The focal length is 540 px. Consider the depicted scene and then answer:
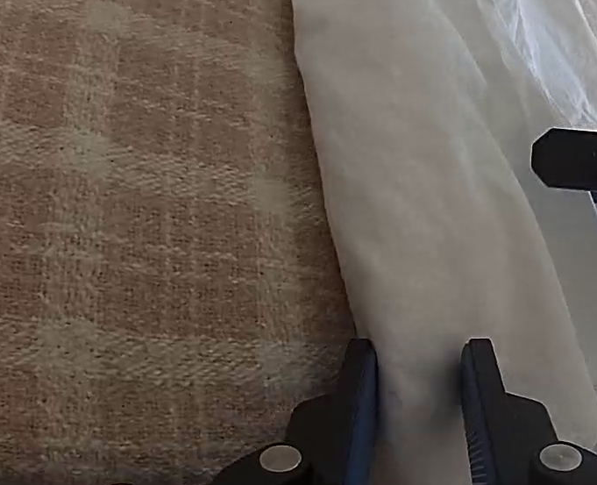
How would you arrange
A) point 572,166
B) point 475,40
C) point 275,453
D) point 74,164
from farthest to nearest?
point 475,40 → point 572,166 → point 74,164 → point 275,453

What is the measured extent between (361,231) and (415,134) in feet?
0.098

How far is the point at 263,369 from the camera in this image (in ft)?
0.365

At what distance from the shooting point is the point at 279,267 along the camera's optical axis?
123 mm

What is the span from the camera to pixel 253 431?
0.105m

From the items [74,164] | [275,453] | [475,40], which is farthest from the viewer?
[475,40]

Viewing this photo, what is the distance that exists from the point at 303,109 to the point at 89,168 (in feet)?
0.209

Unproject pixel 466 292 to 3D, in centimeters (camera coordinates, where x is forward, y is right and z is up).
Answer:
(12.2, 3.9, -1.2)

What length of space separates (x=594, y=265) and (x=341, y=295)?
84 millimetres

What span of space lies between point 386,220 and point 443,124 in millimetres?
33

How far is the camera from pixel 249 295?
0.116 m

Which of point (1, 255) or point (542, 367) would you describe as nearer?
point (1, 255)

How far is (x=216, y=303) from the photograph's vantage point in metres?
0.111

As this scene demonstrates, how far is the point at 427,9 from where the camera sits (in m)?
0.148

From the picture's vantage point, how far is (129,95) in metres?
0.116

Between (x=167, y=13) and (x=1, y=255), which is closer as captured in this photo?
(x=1, y=255)

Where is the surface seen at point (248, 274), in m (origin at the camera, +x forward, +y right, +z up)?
(0.117, -0.011, -0.007)

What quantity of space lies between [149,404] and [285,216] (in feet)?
0.181

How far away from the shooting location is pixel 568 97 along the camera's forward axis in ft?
0.747

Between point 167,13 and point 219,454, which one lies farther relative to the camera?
point 167,13

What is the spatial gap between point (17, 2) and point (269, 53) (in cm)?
7.2

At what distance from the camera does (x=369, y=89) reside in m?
0.133

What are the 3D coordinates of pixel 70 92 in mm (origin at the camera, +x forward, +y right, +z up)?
(108, -51, 31)
